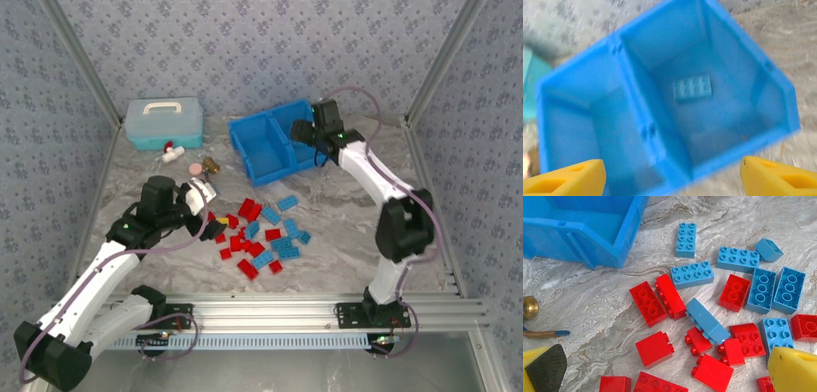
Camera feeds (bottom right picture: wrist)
> With respect to the gripper, is the bricks at pixel (x=704, y=321) located on the left or on the right?
right
> Find the depth of the bricks at pixel (x=704, y=321). Report lengths in mm.
260 mm
